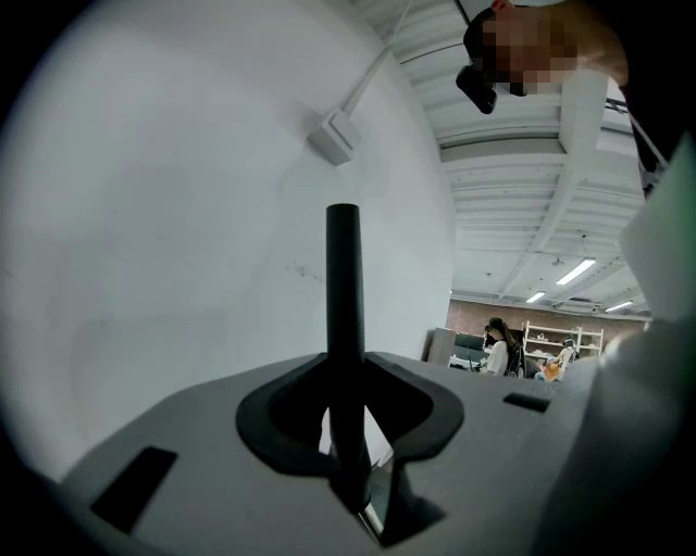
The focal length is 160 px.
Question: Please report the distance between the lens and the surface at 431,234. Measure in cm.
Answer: I'd say 89.4 centimeters.

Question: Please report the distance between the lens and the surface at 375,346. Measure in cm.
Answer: I'd say 47.6 centimeters.

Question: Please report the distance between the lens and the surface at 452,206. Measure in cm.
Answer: I'd say 176.9 centimeters.

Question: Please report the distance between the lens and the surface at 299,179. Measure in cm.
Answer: I'd say 24.5 centimeters.

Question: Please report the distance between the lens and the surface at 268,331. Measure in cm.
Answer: I'd say 22.6 centimeters.

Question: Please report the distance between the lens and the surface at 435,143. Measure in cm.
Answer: I'd say 110.9 centimeters.

